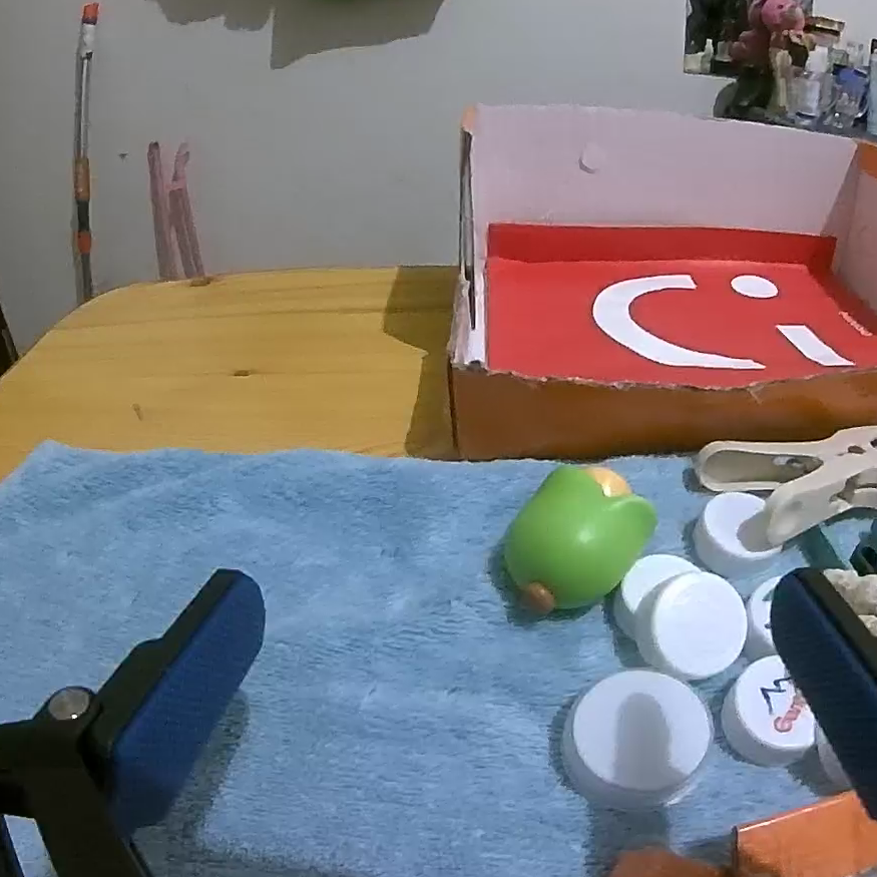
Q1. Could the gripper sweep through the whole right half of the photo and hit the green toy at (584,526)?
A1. Yes

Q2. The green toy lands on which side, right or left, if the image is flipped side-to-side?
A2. Left

